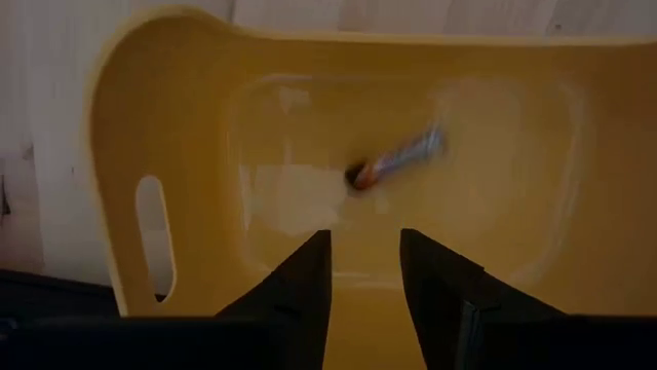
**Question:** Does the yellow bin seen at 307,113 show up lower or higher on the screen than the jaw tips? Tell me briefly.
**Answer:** The yellow bin seen at 307,113 is higher in the image.

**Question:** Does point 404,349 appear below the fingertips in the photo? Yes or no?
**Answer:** Yes.

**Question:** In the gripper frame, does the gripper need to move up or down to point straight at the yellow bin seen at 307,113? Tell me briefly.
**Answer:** You'd move up.

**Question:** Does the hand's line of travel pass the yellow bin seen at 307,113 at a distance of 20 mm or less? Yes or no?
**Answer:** no

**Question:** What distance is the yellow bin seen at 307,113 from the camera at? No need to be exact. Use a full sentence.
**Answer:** The depth of the yellow bin seen at 307,113 is 159 mm.

